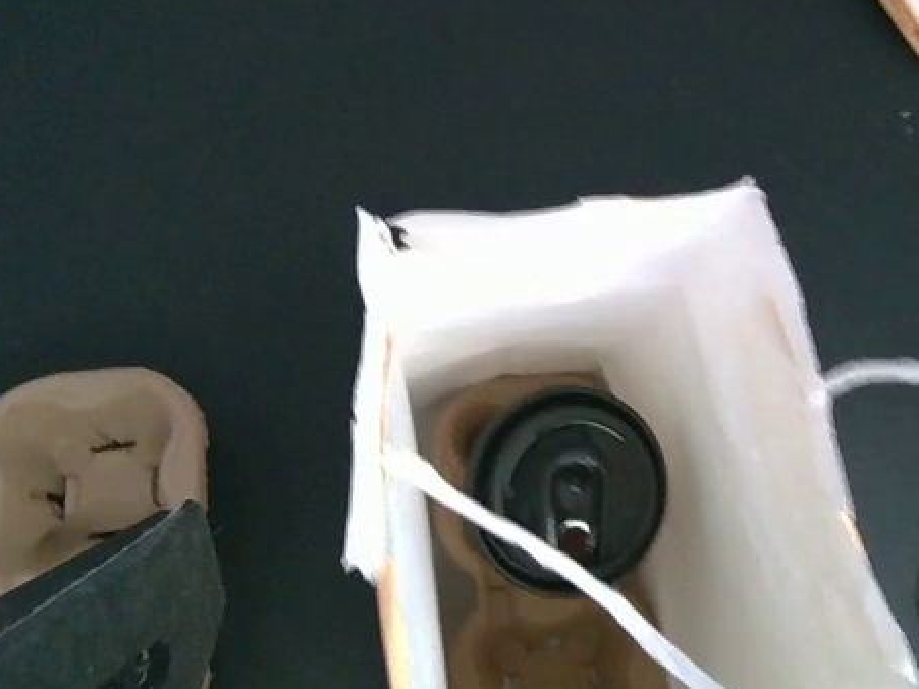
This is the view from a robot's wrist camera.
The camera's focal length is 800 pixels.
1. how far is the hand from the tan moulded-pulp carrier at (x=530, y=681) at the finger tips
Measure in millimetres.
367
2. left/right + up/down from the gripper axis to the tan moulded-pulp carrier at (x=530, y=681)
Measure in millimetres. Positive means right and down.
-21, 298
